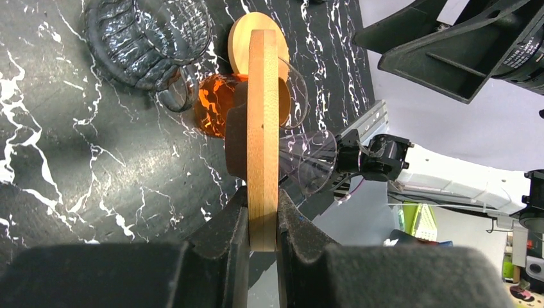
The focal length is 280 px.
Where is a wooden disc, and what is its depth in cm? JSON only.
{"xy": [263, 115], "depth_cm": 10.4}
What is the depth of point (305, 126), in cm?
54.7
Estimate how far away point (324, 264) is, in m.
0.038
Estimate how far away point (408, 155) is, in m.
0.513
